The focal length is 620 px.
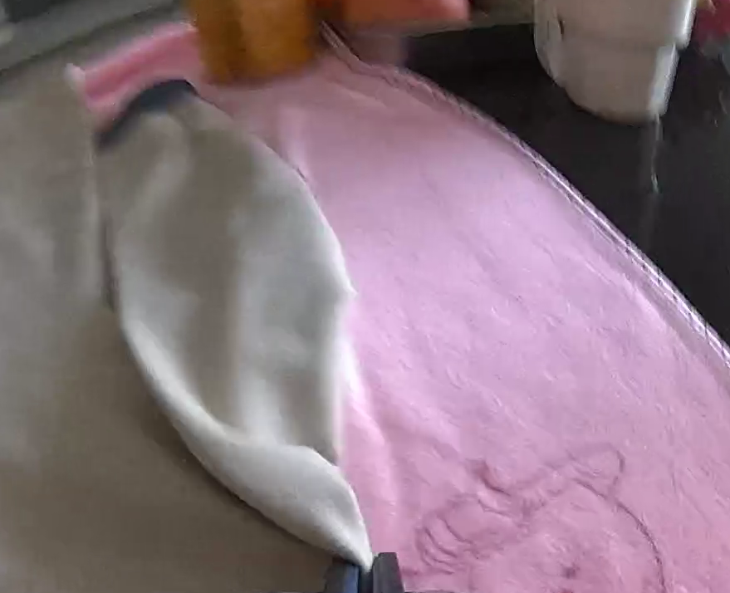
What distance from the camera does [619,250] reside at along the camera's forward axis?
0.254m

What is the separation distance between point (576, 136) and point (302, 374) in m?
0.226

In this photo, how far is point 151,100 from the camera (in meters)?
0.371

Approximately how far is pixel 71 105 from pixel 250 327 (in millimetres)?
318

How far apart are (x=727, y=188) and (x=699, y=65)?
0.193 meters

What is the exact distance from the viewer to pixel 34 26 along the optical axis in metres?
1.824

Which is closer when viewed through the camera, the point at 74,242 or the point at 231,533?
the point at 231,533

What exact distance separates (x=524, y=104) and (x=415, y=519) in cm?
27.3

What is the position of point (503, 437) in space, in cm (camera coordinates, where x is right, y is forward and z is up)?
(4.5, 19.2, -4.4)

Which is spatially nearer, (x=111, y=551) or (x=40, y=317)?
(x=111, y=551)

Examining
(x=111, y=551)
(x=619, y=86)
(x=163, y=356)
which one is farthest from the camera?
(x=619, y=86)

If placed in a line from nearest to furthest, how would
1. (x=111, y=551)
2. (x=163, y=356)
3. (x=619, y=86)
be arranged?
(x=111, y=551), (x=163, y=356), (x=619, y=86)

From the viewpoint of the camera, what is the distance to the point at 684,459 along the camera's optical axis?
7.01 inches

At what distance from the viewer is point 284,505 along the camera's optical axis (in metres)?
0.144

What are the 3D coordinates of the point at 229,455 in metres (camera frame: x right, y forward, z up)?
(-0.037, 0.161, -0.042)

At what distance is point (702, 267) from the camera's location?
246 mm

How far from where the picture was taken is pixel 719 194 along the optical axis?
0.287 m

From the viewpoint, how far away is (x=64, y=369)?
0.750 feet

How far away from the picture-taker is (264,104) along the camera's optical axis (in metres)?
0.386

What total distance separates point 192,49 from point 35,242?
0.236m

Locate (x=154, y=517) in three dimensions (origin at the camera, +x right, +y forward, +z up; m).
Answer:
(-0.066, 0.176, -0.067)

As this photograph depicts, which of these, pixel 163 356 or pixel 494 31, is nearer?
pixel 163 356

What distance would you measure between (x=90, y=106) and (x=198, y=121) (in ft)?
0.452
